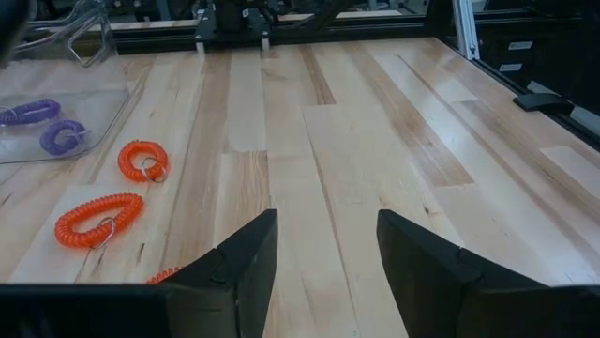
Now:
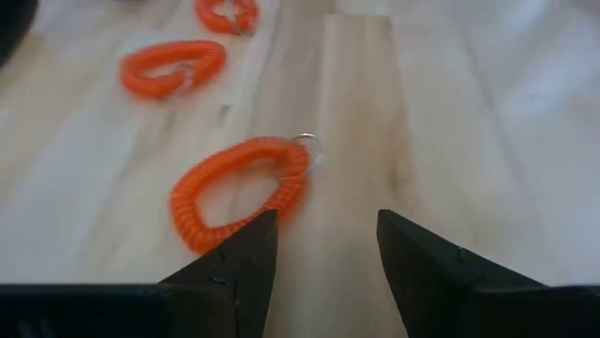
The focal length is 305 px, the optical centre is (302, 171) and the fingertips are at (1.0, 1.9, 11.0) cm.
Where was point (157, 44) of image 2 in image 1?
[86, 202]
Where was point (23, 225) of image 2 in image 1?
out of view
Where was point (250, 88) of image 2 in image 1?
[162, 227]
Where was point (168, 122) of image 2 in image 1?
[97, 266]
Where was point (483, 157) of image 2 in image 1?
[324, 256]
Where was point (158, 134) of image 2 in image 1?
[90, 277]
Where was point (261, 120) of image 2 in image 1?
[170, 252]
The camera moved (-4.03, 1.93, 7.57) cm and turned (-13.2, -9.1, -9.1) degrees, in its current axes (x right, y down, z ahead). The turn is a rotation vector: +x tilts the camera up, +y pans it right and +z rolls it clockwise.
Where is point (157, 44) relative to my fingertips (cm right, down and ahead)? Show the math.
Same point in image 1: (86, 202)
Lens distortion: small
Corrected for the turn = (86, 202) rotated by (13.2, 9.1, 9.1) degrees = (153, 104)
Parallax in y = 104 − 44 = 60 px
Pixels from centre = 104 − 171 = -67 px
Depth = (focal length × move down − pixels from centre × move ahead) ÷ parallax = (305 × 1.93 − (-67) × 7.57) ÷ 60 = (588.65 − (-507.19)) ÷ 60 = 1095.84 ÷ 60 = 18.3 cm
Right of the camera = (x − centre x) × depth ÷ focal length = (157 − 302) × 18.3 ÷ 305 = -8.7 cm
Down from the camera = (y − centre y) × depth ÷ focal length = (44 − 171) × 18.3 ÷ 305 = -7.6 cm
From the fingertips = (right, down, depth) − fingertips = (-8.7, -7.6, 18.3) − (1.0, 1.9, 11.0) = (-9.7, -9.5, 7.3) cm
Between the fingers? no
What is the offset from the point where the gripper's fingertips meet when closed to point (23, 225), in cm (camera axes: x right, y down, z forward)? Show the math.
Same point in image 1: out of view, so can't triangulate
Depth ≈ 12.3 cm
Right of the camera ≈ -11.4 cm
Down from the camera ≈ 2.2 cm
From the fingertips = (right, down, depth) − fingertips = (-11.4, 2.2, 12.3) − (1.0, 1.9, 11.0) = (-12.4, 0.3, 1.3) cm
Between the fingers? no
